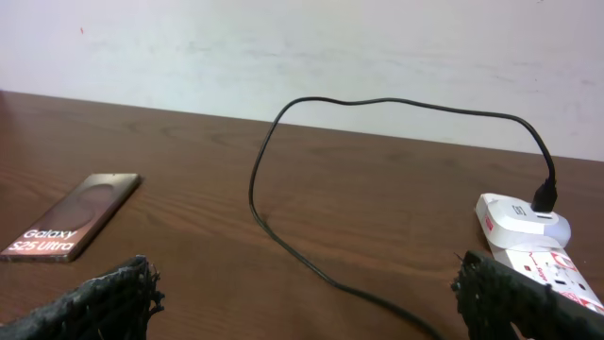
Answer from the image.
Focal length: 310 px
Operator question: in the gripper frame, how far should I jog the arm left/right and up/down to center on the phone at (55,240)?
10.3 inches to the left, then 5.3 inches down.

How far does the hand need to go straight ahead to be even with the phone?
Approx. 7.5 inches.

